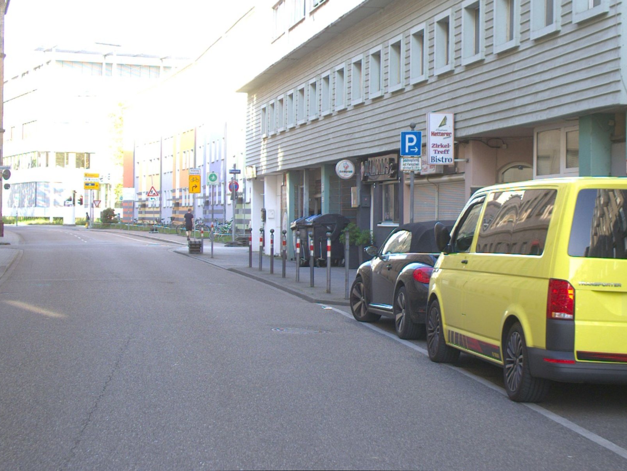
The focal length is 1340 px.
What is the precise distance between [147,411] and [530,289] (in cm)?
332

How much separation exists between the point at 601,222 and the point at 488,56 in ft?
48.3

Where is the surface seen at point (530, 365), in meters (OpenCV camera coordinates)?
(1.80, 1.06, 11.12)

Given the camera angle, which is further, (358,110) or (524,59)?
(358,110)

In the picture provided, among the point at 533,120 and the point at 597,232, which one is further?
the point at 533,120

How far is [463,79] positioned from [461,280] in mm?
13272

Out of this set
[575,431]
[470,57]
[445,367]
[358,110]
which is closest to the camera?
[575,431]

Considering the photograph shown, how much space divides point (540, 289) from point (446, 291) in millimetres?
3215

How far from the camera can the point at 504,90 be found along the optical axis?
23.6m

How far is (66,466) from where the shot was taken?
320 inches

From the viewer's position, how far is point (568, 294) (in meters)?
10.6

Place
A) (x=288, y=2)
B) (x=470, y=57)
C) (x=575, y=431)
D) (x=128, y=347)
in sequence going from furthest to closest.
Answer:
(x=288, y=2), (x=470, y=57), (x=128, y=347), (x=575, y=431)

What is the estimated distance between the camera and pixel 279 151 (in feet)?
159

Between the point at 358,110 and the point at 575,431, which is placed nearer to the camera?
the point at 575,431

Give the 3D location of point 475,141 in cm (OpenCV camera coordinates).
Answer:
(315, -181, 2610)

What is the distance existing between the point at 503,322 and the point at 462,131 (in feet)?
46.9

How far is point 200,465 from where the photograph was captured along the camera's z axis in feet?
26.7

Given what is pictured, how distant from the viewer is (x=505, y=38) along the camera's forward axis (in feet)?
77.1

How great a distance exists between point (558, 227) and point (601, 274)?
502mm

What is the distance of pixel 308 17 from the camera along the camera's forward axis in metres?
44.6

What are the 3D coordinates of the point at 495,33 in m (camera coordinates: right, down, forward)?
(3.26, -3.58, 24.06)

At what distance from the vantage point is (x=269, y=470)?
8.03 m

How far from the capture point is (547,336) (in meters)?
10.7
